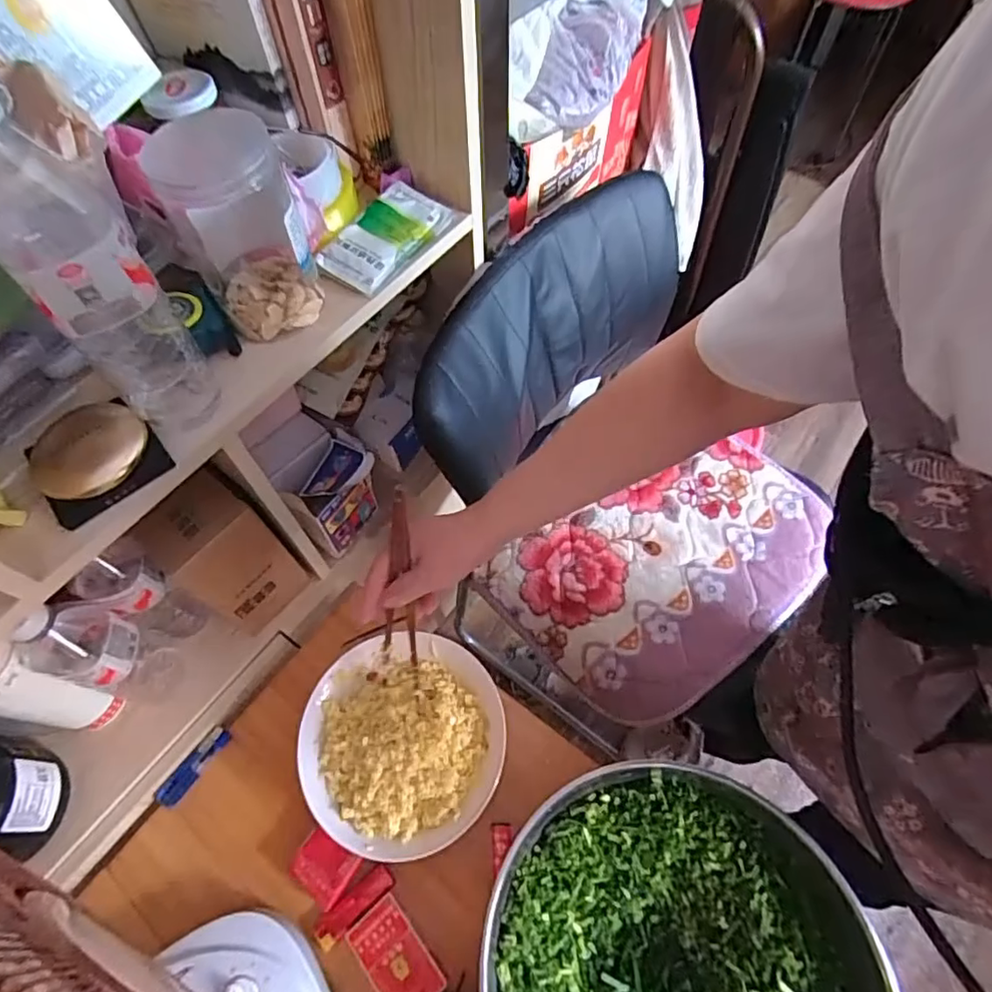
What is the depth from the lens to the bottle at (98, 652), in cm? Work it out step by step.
Edge pixels: (21, 625), (181, 673)
Actual size parallel to the image plane ≈ 16.1 cm
Size in the image = sqrt((181 - 21)^2 + (673 - 625)^2) = 167 px
Focal length ≈ 570 px
Distance = focal length * actual size / size in the image = 570 * 16.1 / 167 = 55.0 cm
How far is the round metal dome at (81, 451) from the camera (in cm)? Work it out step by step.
Edge pixels: (30, 451), (144, 451)
Actual size parallel to the image plane ≈ 8.1 cm
Size in the image = 144 - 30 = 114 px
Distance = focal length * actual size / size in the image = 570 * 8.1 / 114 = 40.5 cm
